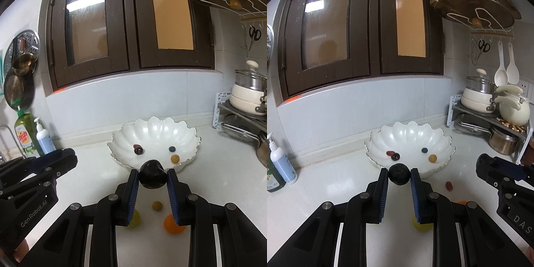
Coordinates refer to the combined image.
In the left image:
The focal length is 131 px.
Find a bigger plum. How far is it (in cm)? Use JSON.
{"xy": [152, 174], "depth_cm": 11.5}
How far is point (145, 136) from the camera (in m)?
0.51
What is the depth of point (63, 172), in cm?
11.6
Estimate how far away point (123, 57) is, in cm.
44.6
